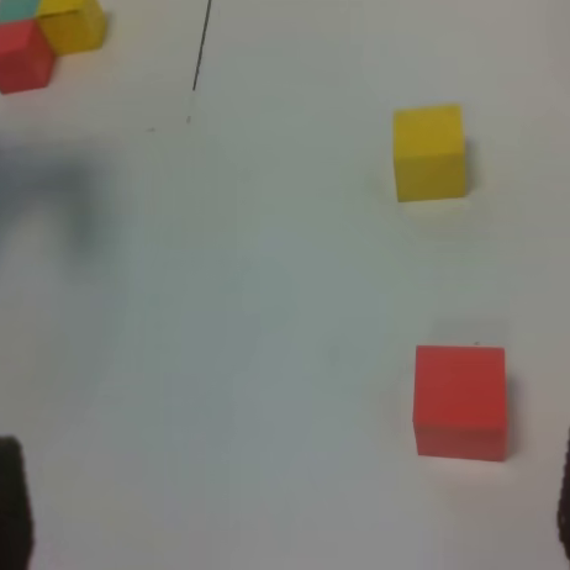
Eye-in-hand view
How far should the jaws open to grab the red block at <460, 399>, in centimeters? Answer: 3.7 cm.
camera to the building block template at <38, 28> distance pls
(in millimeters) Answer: 550 mm.
